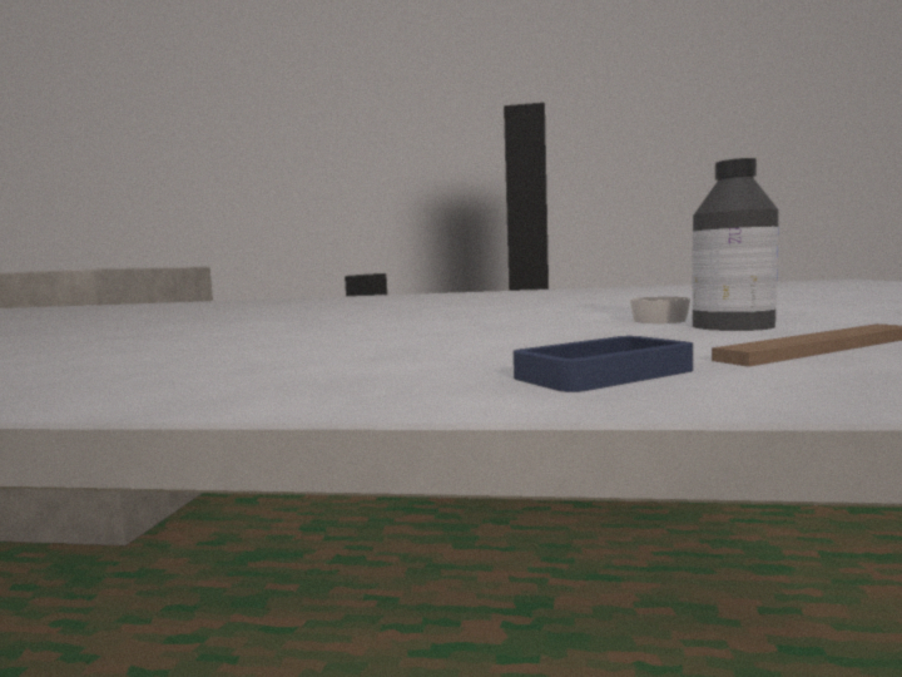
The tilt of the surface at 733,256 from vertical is 0 degrees.
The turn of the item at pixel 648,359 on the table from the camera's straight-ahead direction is 61 degrees.
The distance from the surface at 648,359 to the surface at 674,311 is 25.6 centimetres.
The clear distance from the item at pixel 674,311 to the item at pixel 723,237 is 1.5 centimetres.
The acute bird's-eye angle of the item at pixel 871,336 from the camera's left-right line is 27 degrees.
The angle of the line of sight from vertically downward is 83 degrees.
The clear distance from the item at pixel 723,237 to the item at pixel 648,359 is 15.5 centimetres.
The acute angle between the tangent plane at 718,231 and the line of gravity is 1 degree.
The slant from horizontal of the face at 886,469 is 90 degrees.
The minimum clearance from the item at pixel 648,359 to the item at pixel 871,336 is 2.6 centimetres.
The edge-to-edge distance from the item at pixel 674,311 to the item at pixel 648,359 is 19.3 centimetres.
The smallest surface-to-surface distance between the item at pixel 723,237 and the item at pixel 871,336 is 6.8 centimetres.
